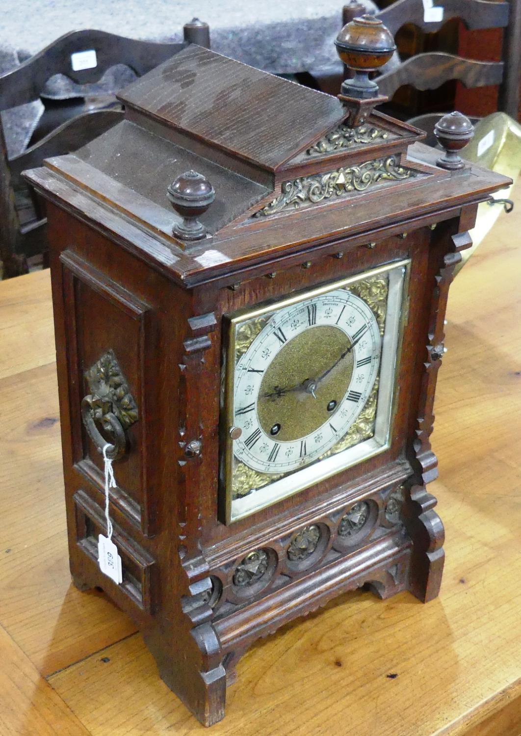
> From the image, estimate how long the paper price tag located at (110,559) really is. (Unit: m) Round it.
0.03
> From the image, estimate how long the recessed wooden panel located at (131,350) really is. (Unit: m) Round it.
0.17
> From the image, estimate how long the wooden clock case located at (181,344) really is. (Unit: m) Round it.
0.40
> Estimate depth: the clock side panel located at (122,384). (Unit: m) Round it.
0.89
